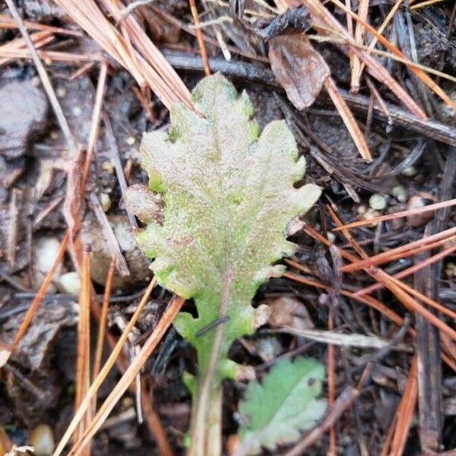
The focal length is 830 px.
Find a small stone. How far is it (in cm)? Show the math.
Position in the image: (106, 254)
Edges: (87, 213), (137, 284)
Span in pixels = sqrt((137 - 87)**2 + (284 - 213)**2) = 87 px
True span ~ 1.5 cm
Depth = focal length * true span / span in pixels = 830 * 1.5 / 87 = 14.3 cm
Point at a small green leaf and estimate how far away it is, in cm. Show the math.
Position in the image: (282, 405)
Edges: (242, 453), (319, 362)
Span in pixels = sqrt((319 - 242)**2 + (453 - 362)**2) = 119 px
True span ~ 2.0 cm
Depth = focal length * true span / span in pixels = 830 * 2.0 / 119 = 13.9 cm
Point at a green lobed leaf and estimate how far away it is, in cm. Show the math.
Position in the image: (220, 210)
Edges: (217, 379), (224, 78)
Span in pixels = sqrt((224 - 217)**2 + (379 - 78)**2) = 301 px
True span ~ 5.2 cm
Depth = focal length * true span / span in pixels = 830 * 5.2 / 301 = 14.3 cm
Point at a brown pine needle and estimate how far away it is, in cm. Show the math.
Position in the image: (102, 322)
Edges: (93, 409), (113, 255)
Span in pixels = sqrt((113 - 93)**2 + (409 - 255)**2) = 155 px
True span ~ 2.7 cm
Depth = focal length * true span / span in pixels = 830 * 2.7 / 155 = 14.5 cm
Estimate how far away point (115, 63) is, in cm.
15.0
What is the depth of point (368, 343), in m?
0.14
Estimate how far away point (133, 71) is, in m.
0.15
